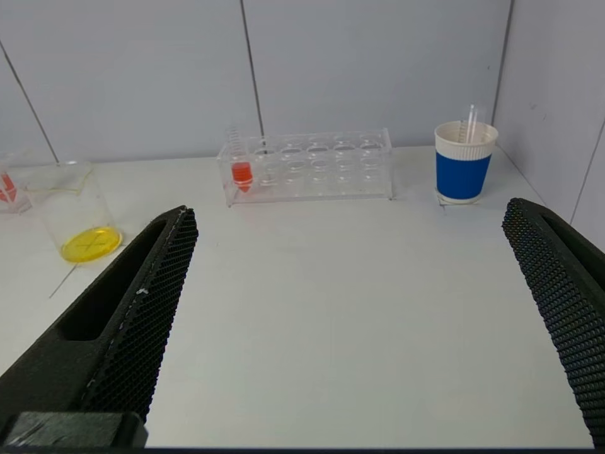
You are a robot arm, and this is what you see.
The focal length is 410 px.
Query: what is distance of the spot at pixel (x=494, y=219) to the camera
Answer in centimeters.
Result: around 50.5 cm
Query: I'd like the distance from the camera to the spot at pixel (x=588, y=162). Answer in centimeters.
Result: around 42.0 cm
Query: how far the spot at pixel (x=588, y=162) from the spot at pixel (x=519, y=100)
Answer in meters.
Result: around 0.201 m
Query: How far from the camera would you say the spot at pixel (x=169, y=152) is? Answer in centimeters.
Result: around 76.5 cm
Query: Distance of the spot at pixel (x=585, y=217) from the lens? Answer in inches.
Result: around 16.9 in
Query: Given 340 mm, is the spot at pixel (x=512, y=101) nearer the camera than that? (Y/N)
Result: N
